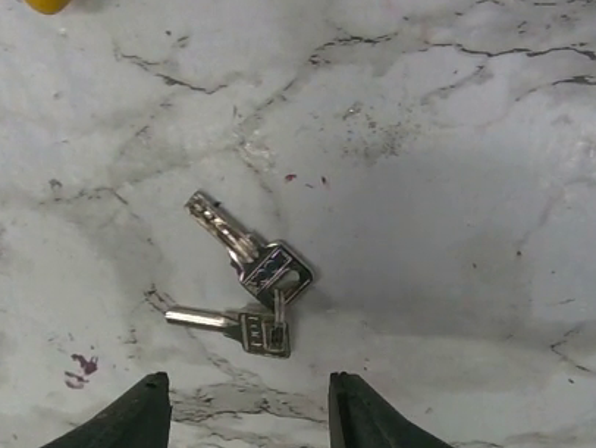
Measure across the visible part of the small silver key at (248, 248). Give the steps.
Actual size ≈ 4.1 cm
Edges: (194, 194), (296, 296)
Apparent size = √((296 - 194)² + (296 - 194)²) = 144 px
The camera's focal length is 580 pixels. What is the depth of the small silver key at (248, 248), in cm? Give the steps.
Depth = focal length · actual size / apparent size = 580 · 4.1 / 144 = 16.5 cm
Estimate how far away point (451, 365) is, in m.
0.17
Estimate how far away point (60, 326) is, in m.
0.20
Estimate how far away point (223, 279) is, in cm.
17.3
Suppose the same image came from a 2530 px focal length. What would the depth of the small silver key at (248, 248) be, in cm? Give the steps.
Depth = focal length · actual size / apparent size = 2530 · 4.1 / 144 = 72.0 cm
